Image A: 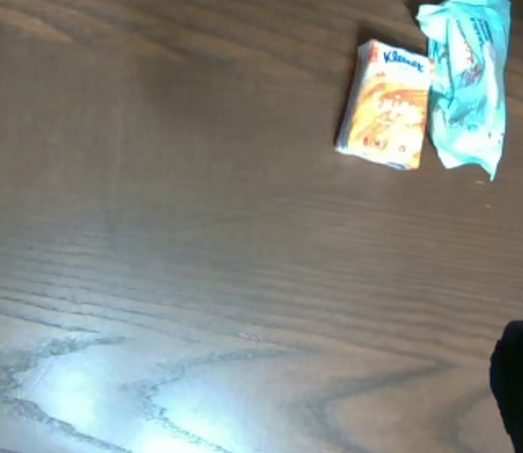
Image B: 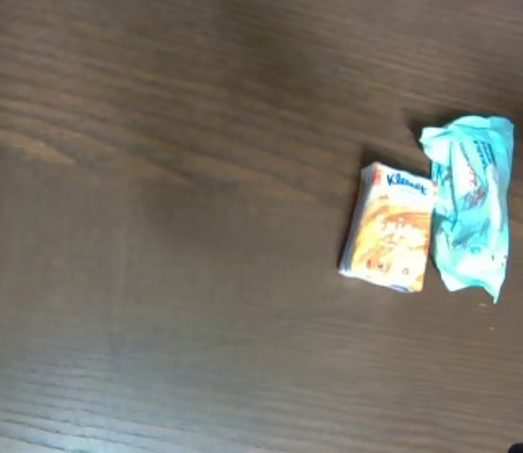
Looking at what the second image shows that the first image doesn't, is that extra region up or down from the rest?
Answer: up
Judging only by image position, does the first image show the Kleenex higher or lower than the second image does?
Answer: higher
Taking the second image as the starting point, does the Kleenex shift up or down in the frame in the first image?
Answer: up
